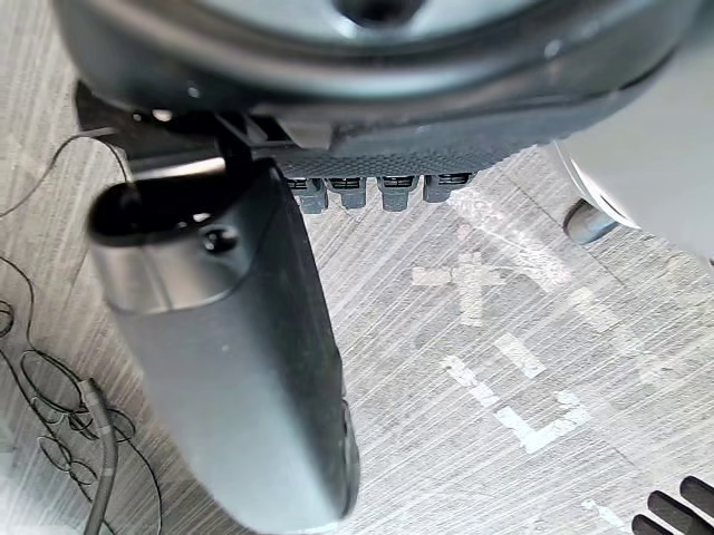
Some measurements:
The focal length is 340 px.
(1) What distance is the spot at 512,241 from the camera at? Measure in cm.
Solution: 59.6cm
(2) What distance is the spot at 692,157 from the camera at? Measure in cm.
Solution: 14.1cm
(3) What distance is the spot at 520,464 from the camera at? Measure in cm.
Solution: 77.1cm
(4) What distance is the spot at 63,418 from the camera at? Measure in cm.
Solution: 112.7cm
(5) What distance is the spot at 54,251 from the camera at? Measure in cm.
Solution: 86.0cm
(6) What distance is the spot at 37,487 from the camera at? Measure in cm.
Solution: 136.7cm
